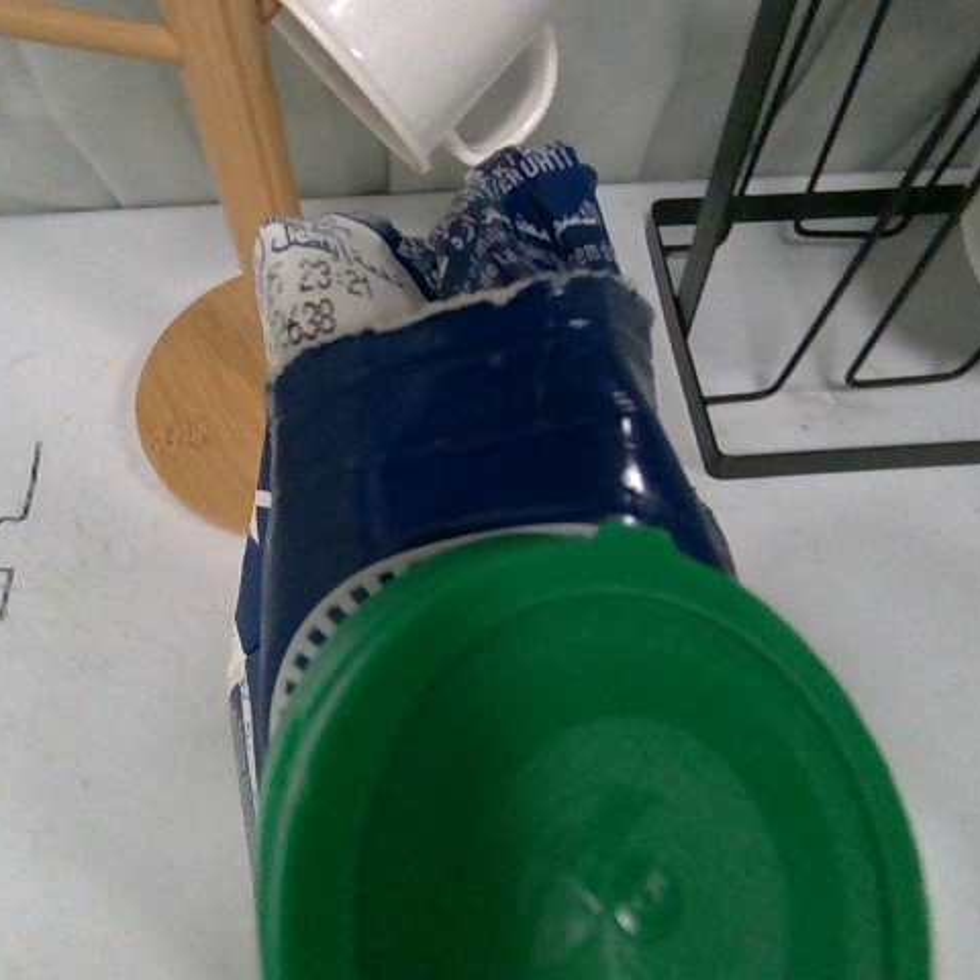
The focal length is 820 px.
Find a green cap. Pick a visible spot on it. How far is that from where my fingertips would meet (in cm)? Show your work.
Where the fingertips would meet: pixel (473, 674), depth ~ 10.2 cm
Green cap: pixel (562, 760), depth ~ 6.0 cm
Ahead = object depth - fingertip depth = 6.0 - 10.2 = -4.2 cm
Right of the fingertips ~ 0.3 cm
Down from the fingertips ~ -0.2 cm
Distance = sqrt(ahead**2 + right**2 + down**2) = sqrt((-4.2)**2 + 0.3**2 + (-0.2)**2) = 4.2 cm
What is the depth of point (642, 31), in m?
0.283
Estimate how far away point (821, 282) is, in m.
0.324
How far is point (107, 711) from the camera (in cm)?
24.9
